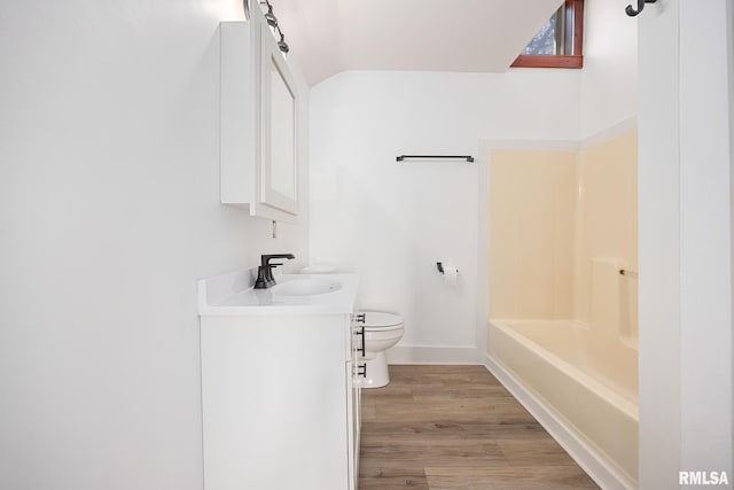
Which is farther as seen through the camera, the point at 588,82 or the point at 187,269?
the point at 588,82

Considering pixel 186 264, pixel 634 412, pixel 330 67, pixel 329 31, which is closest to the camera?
pixel 186 264

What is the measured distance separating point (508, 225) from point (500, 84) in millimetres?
1099

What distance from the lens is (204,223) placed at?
1.11 metres

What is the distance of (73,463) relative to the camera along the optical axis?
2.10 ft

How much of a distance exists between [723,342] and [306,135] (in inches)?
95.2

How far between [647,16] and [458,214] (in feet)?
5.67

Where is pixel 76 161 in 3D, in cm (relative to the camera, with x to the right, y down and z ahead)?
(-54, -16, 64)

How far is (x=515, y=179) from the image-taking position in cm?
271

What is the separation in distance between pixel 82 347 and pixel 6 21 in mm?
552

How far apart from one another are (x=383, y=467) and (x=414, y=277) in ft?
4.70

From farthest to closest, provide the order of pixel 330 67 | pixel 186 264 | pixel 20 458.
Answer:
1. pixel 330 67
2. pixel 186 264
3. pixel 20 458

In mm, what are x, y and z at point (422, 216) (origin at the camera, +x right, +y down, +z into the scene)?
(435, -224, 2686)

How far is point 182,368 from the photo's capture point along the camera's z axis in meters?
0.98

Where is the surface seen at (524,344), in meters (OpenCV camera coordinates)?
(0.98, 0.62, 2.13)

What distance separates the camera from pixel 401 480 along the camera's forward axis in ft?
4.63

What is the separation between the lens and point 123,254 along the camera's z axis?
754mm

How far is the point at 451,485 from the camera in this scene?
1.38 meters

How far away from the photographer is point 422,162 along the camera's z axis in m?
2.67

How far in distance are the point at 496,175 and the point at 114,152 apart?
2.55m

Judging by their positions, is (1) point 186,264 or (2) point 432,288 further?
(2) point 432,288

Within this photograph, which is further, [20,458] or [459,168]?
[459,168]

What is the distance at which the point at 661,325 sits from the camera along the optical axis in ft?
3.24
